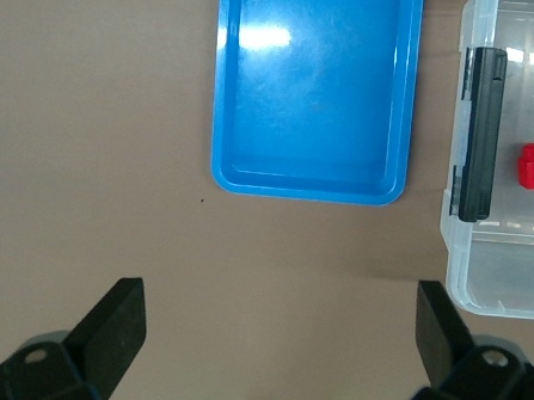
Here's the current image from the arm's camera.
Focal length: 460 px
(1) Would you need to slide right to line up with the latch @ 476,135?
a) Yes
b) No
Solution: a) Yes
